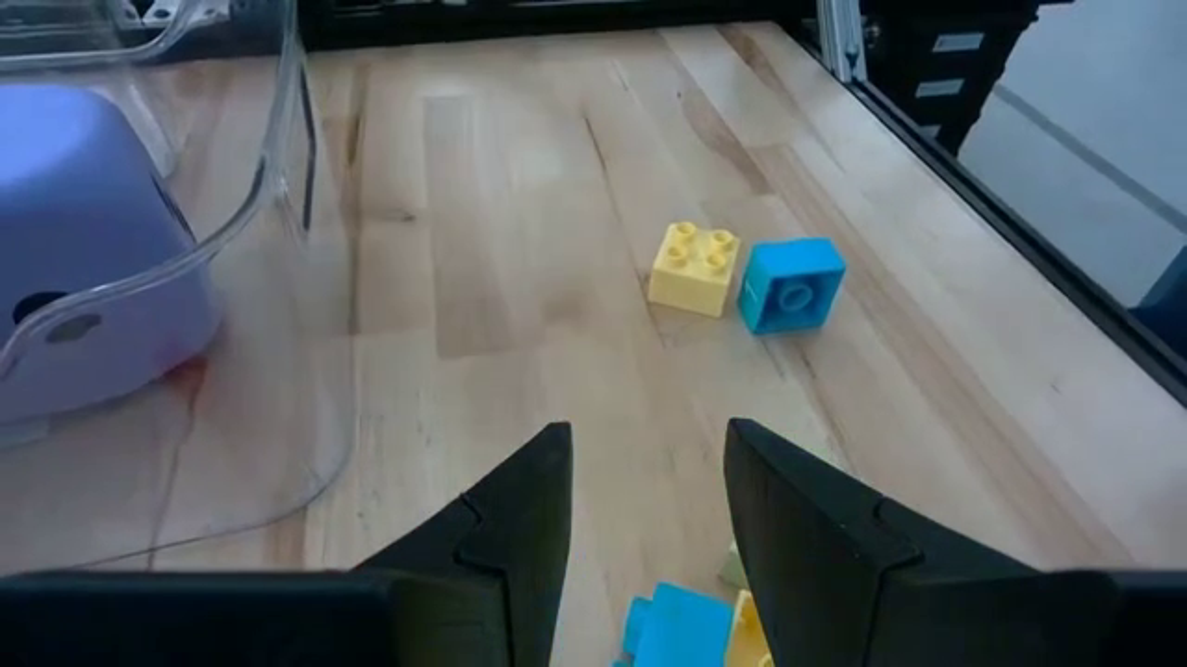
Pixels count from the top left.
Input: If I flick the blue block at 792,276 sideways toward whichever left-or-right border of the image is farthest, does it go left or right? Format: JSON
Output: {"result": "left"}
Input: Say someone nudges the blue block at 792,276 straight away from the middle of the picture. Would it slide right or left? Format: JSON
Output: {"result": "right"}
